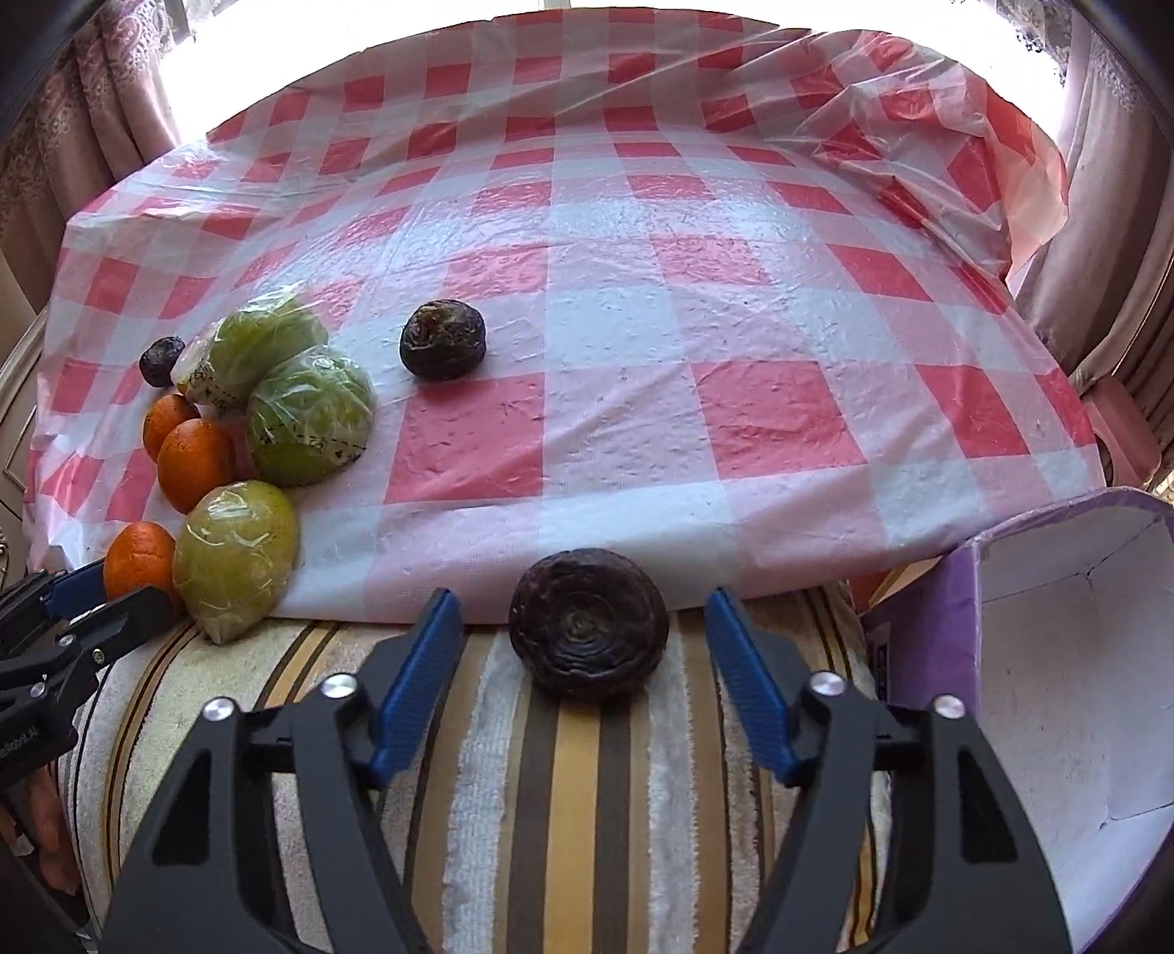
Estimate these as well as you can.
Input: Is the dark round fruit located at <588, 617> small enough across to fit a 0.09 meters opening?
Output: yes
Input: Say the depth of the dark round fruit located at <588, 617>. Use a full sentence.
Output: The depth of the dark round fruit located at <588, 617> is 0.108 meters.
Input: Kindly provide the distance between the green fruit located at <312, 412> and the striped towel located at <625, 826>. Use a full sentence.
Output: The estimated distance from the striped towel located at <625, 826> to the green fruit located at <312, 412> is 0.163 meters.
